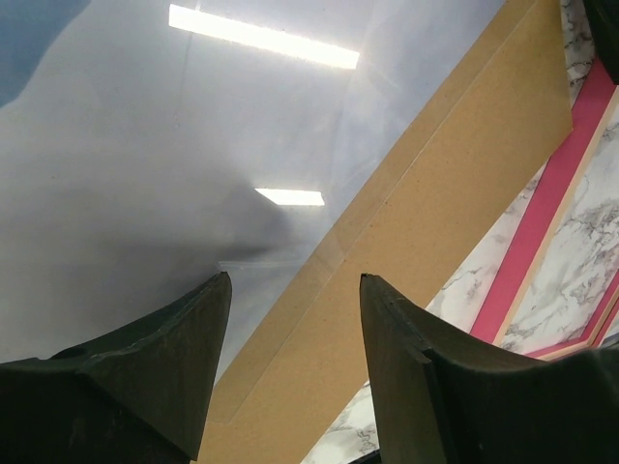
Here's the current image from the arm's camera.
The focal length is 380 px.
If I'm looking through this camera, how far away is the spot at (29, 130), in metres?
0.099 m or so.
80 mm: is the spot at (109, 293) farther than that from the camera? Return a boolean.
True
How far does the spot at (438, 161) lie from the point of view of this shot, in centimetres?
I'd estimate 19.2 cm.
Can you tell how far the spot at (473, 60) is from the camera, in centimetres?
It's about 17.8 cm away.
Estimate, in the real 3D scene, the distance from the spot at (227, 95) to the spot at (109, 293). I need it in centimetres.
Looks like 7.8 cm.
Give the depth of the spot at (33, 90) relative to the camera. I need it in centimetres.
Depth: 9.6 cm.
